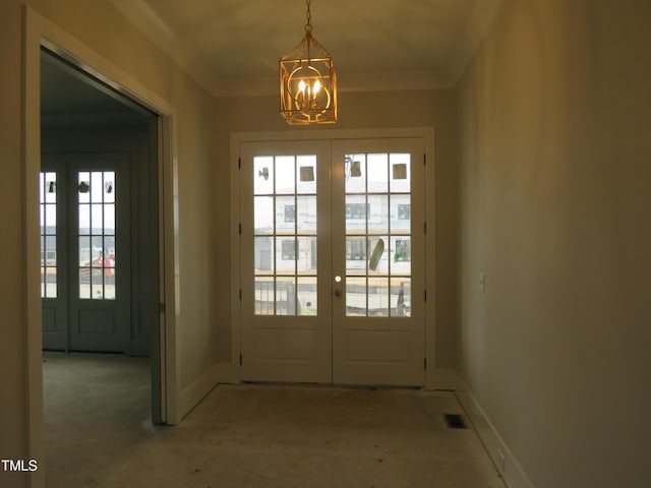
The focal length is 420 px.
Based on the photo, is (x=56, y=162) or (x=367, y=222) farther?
(x=56, y=162)

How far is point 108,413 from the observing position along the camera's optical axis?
11.0 ft

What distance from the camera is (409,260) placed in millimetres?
3854

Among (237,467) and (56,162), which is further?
(56,162)

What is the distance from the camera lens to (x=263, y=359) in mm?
3990

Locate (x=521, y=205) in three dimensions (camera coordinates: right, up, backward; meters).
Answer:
(1.00, 0.19, -2.14)

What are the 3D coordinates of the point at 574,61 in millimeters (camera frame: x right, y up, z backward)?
(936, 687, -1576)

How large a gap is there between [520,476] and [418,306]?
5.96ft

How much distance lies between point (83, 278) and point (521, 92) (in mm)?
5121

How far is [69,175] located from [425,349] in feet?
15.2

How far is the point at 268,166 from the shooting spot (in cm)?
398

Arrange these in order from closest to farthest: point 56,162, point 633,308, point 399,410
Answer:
point 633,308 → point 399,410 → point 56,162

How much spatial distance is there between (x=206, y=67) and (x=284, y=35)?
90cm

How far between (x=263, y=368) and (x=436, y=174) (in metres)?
2.43

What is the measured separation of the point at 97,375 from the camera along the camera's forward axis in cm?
430

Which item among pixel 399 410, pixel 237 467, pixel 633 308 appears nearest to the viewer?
pixel 633 308

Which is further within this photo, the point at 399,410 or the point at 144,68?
the point at 399,410

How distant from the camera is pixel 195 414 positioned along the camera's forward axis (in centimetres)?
331

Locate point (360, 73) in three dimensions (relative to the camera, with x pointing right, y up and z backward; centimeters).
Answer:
(32, 154, -379)

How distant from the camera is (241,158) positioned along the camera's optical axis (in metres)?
3.98

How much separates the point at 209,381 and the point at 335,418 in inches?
50.0

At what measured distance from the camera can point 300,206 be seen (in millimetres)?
3938

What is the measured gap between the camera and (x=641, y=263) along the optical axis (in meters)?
1.19
